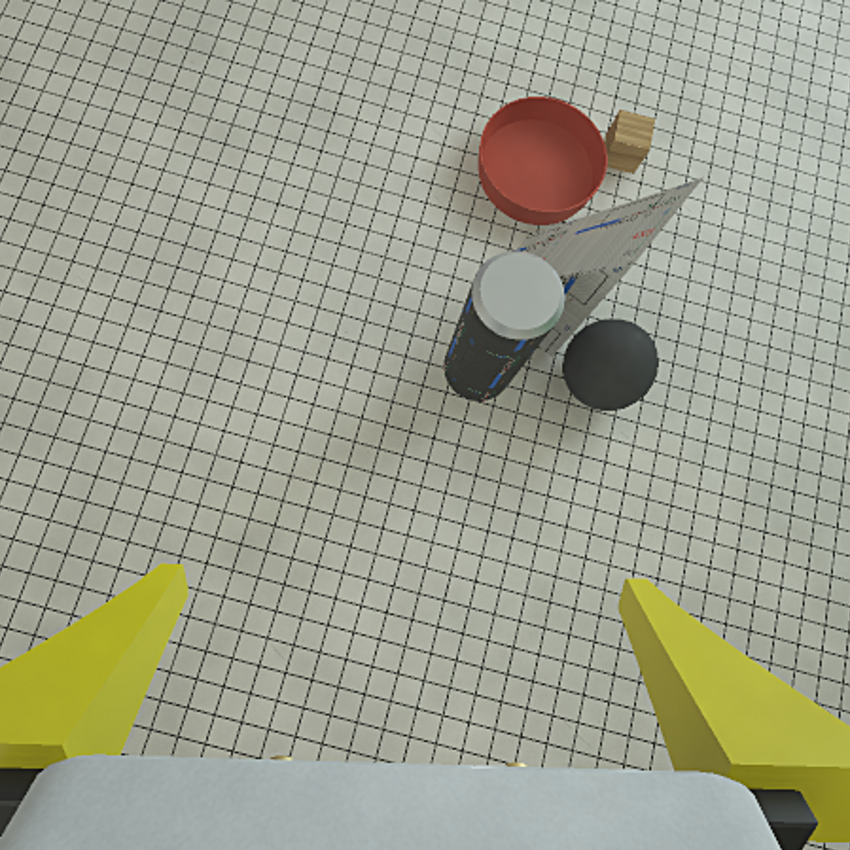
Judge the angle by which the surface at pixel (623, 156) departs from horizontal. 90°
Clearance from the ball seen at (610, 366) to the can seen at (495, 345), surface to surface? 3.2 centimeters
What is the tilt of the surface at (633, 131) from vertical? 90°
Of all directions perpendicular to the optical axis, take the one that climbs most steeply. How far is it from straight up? 75°
